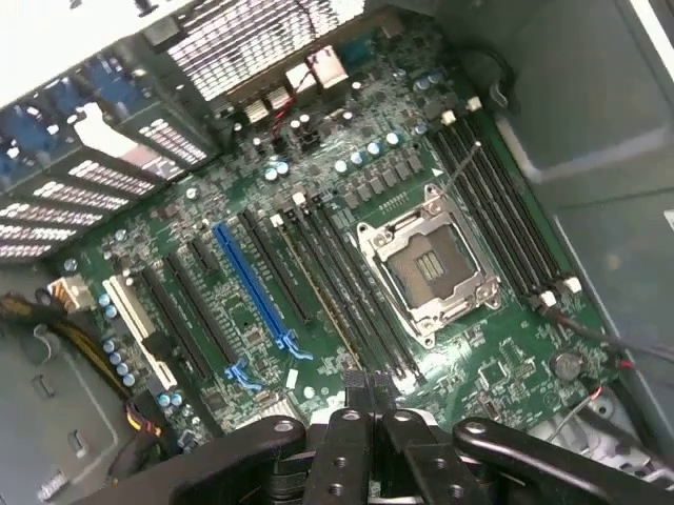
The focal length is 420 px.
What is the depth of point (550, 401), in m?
0.304
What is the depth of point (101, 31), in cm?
14.3
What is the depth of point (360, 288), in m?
0.297
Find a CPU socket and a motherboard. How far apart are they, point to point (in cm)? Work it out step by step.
CPU socket: pixel (424, 257), depth ~ 29.7 cm
Motherboard: pixel (365, 231), depth ~ 29.8 cm
Difference across the image ~ 4.6 cm
Depth difference = 29.8 - 29.7 = 0.1 cm
Straight-line distance = sqrt(difference across the image**2 + depth difference**2) = sqrt(4.6**2 + 0.1**2) = 4.6 cm
